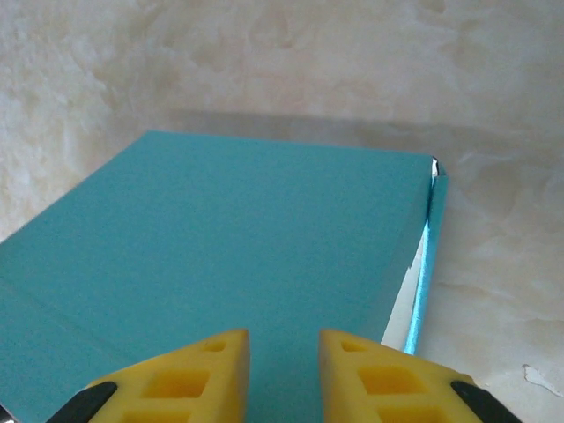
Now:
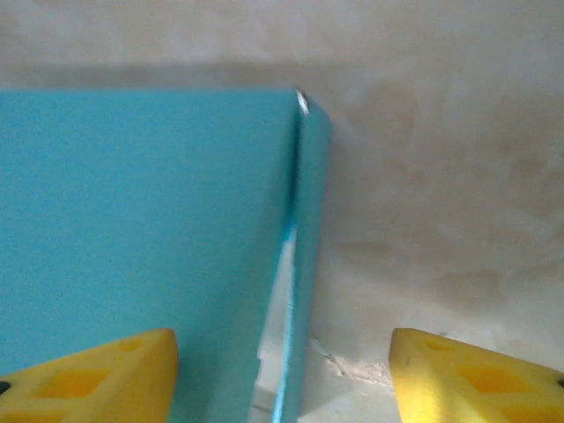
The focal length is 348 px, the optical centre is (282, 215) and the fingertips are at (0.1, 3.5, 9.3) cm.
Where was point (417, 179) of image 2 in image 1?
[514, 243]
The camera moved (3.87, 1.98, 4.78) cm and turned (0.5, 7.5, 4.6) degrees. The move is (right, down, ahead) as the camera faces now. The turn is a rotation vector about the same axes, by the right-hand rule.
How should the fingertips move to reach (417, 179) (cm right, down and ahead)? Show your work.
Same point in image 1: (514, 243)
Lens distortion: small
Without the rotation = (514, 243) rotated by (-0.5, -7.5, -4.6) degrees = (455, 228)
Parallax in y = 228 − 179 = 49 px
Pixels from centre = 228 − 215 = 13 px
Depth = (focal length × move down − pixels from centre × move ahead) / parallax = (348 × 1.98 − 13 × 4.78) / 49 = (689.04 − 62.14) / 49 = 626.9 / 49 = 12.8 cm
Right of the camera = (x − centre x) × depth / focal length = (417 − 282) × 12.8 / 348 = 5.0 cm
Down from the camera = (y − centre y) × depth / focal length = (179 − 215) × 12.8 / 348 = -1.3 cm
From the fingertips = (right, down, depth) − fingertips = (5.0, -1.3, 12.8) − (0.1, 3.5, 9.3) = (4.9, -4.8, 3.5) cm
Is that point where the fingertips would close? no
